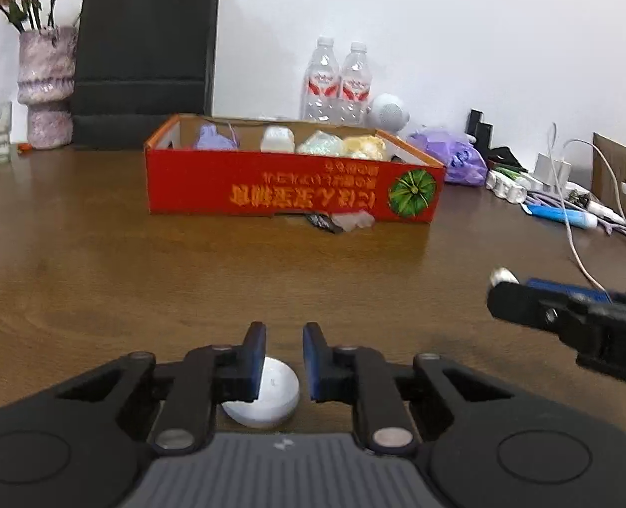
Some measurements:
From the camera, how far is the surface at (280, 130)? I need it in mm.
478
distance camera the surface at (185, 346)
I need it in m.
0.204
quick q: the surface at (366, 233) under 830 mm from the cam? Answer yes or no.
yes
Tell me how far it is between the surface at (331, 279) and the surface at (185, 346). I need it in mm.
128
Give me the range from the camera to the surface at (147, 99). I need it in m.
0.541
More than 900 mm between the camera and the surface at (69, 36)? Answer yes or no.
no
